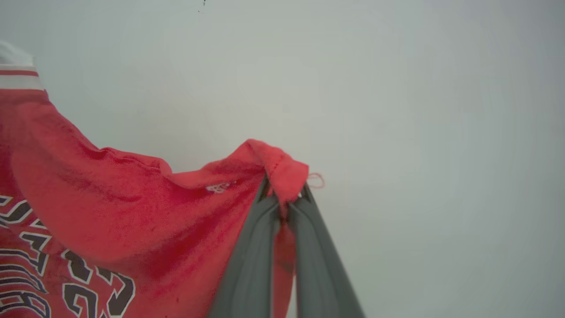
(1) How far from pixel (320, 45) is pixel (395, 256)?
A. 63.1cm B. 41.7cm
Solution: B.
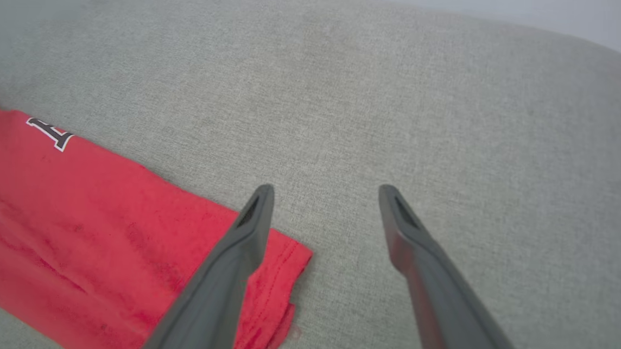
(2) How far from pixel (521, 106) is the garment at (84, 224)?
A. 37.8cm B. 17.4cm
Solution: A.
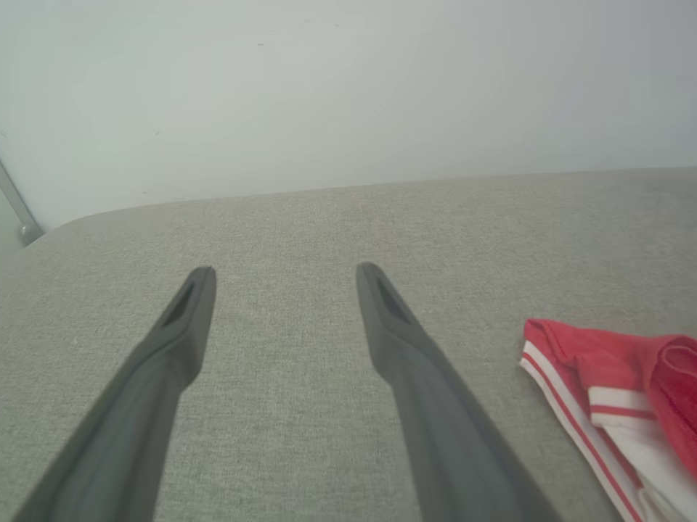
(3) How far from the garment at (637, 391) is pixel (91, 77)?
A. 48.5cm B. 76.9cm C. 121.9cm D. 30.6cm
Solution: B.
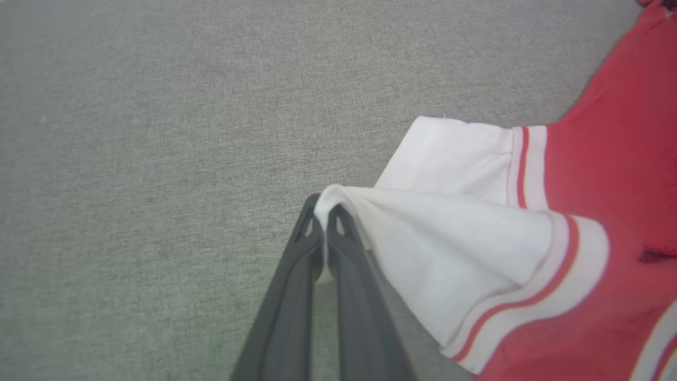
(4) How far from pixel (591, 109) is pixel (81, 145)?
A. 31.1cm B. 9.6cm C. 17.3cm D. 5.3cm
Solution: A.
